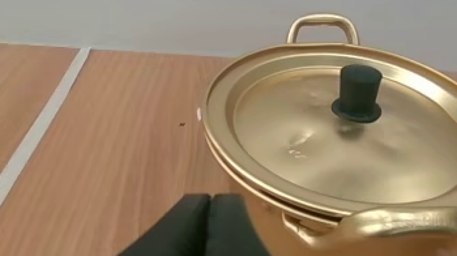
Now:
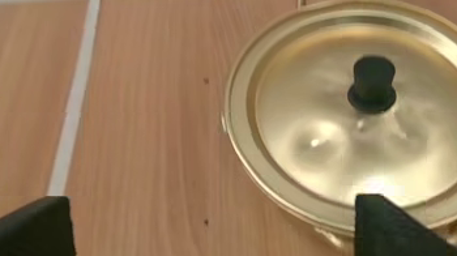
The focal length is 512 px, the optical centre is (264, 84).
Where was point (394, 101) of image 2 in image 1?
[379, 116]
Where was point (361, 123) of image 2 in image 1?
[343, 128]
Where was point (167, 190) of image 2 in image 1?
[120, 212]
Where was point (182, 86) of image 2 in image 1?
[156, 126]
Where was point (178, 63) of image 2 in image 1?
[156, 108]
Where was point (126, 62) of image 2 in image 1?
[102, 101]
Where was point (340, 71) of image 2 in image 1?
[325, 91]
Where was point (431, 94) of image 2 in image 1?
[417, 118]
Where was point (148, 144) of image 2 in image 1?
[109, 169]
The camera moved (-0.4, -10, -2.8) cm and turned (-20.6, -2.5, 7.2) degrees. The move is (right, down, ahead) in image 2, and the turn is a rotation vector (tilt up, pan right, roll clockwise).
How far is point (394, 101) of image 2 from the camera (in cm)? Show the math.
In image 1: (379, 116)
Lens distortion: small
Without the rotation = (379, 116) rotated by (20.6, 2.5, -7.2) degrees = (400, -91)
Disparity in y = -91 - 101 = -192 px
Pixels from centre = -91 - 84 = -175 px
Depth = (focal length × move down - pixels from centre × move ahead) / disparity = (512 × (-10) - (-175) × (-2.8)) / (-192) = (-5120 - 490) / (-192) = -5610 / (-192) = 29.2 cm
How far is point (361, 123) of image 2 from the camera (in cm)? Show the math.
In image 1: (343, 128)
Lens distortion: small
Without the rotation = (343, 128) rotated by (20.6, 2.5, -7.2) degrees = (363, -72)
Disparity in y = -72 - 123 = -195 px
Pixels from centre = -72 - 84 = -156 px
Depth = (focal length × move down - pixels from centre × move ahead) / disparity = (512 × (-10) - (-156) × (-2.8)) / (-195) = (-5120 - 436.8) / (-195) = -5556.8 / (-195) = 28.5 cm
